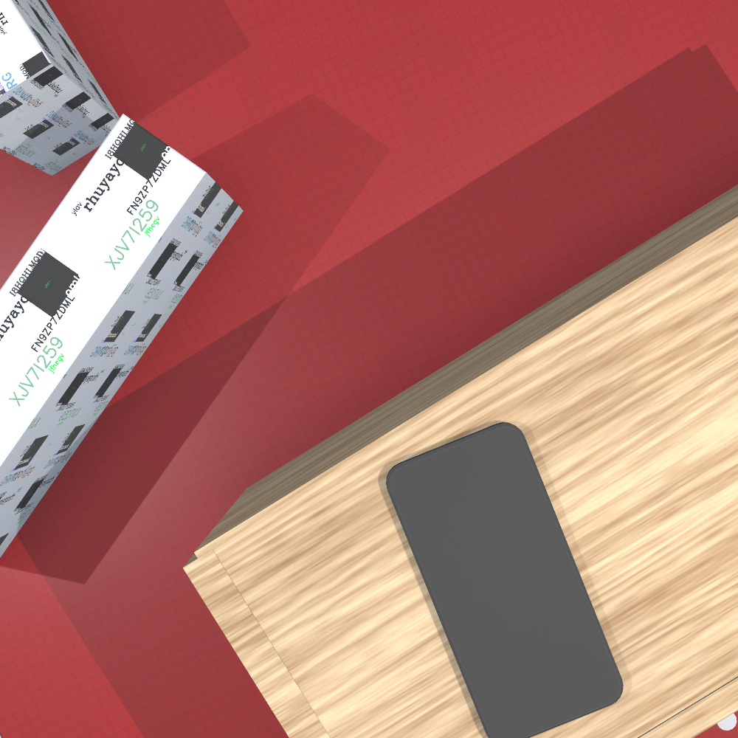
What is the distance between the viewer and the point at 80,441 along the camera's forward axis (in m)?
0.806

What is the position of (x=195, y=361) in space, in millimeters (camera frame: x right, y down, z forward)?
(-121, -5, 811)

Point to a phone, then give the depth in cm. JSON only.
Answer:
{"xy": [504, 583], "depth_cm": 56.1}

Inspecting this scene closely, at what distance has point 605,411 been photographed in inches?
22.34

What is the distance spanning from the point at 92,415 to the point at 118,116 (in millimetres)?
208

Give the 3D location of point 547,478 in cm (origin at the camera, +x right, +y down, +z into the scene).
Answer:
(8.7, 5.4, 56.8)

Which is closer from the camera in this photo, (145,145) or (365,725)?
(365,725)

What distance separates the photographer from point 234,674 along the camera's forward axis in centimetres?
81.7

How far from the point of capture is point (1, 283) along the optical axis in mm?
810

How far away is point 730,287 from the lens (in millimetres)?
566

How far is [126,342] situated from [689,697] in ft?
1.277

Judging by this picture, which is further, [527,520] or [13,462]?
[13,462]

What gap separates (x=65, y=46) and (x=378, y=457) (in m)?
0.363

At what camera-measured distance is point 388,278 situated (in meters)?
0.810

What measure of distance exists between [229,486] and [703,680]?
364 millimetres

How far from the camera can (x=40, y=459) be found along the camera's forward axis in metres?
0.718

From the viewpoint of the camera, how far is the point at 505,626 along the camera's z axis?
1.843 feet

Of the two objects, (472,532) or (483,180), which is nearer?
(472,532)
